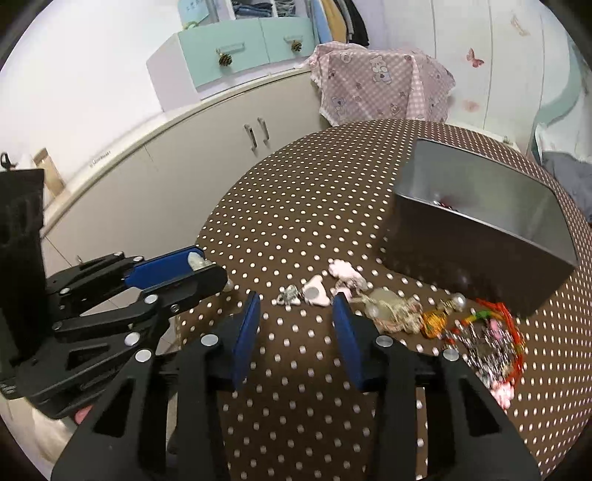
Which sits in front relative to the camera, point (x=350, y=140) or the dark grey box near (x=481, y=229)?

the dark grey box near (x=481, y=229)

Tell me the distance between point (x=266, y=125) and the dark grey box near (x=481, y=229). Answer in cm.

approximately 83.6cm

Compute the depth of point (x=211, y=113) in camera coordinates. Answer in cm.

approximately 59.0cm

